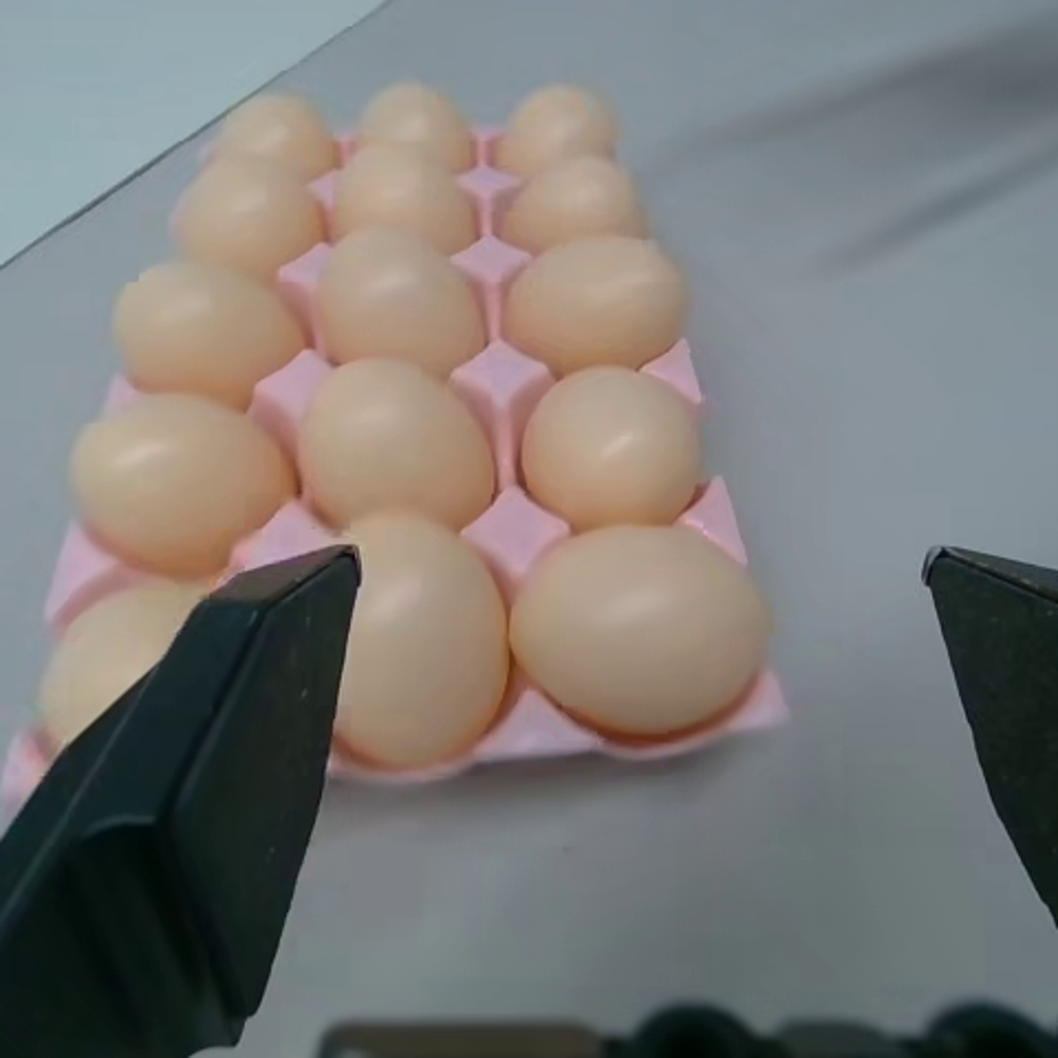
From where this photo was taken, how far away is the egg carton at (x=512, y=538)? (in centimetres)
About 17.4 centimetres.
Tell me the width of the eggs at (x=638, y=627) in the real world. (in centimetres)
About 4.8 centimetres.
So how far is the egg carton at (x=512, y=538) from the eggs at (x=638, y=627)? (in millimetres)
It comes to 36 millimetres.
